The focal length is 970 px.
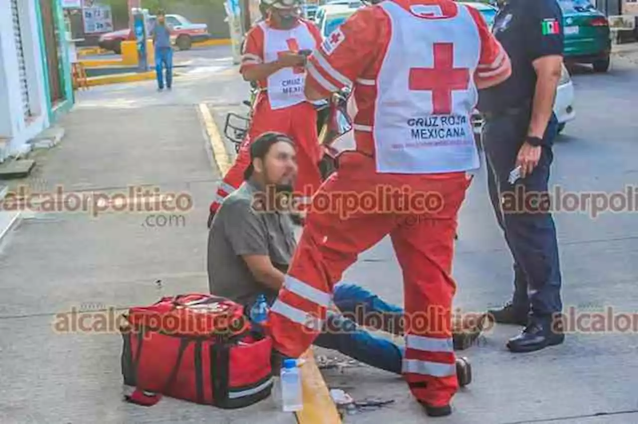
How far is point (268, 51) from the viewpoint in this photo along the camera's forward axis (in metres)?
6.82

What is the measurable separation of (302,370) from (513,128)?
5.08 ft

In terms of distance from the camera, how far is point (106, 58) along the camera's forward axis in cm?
3603

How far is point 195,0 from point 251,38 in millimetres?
47398

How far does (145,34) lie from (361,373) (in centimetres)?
2413

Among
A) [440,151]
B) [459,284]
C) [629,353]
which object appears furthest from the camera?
[459,284]

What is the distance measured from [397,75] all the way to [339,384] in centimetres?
148

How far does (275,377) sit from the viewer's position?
14.4 ft

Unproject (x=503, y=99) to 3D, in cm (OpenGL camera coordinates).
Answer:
(89, 55, -470)

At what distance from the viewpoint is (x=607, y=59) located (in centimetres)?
1891

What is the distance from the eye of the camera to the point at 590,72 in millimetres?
19156

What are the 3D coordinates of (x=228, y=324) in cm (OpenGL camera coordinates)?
(-39, -48, -413)

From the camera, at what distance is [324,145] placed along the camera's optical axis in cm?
796

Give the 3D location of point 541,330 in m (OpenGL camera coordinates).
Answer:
(1.09, -0.58, -4.73)

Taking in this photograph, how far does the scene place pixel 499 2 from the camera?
478 cm

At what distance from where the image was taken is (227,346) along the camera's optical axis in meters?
4.03

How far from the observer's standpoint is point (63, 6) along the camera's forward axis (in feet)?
64.5

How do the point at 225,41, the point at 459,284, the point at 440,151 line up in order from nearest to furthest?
the point at 440,151
the point at 459,284
the point at 225,41

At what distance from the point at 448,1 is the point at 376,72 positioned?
1.40 ft

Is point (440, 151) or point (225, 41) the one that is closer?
point (440, 151)

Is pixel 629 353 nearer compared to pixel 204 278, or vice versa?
pixel 629 353

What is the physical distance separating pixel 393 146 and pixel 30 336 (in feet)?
8.23

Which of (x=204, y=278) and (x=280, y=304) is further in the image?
(x=204, y=278)
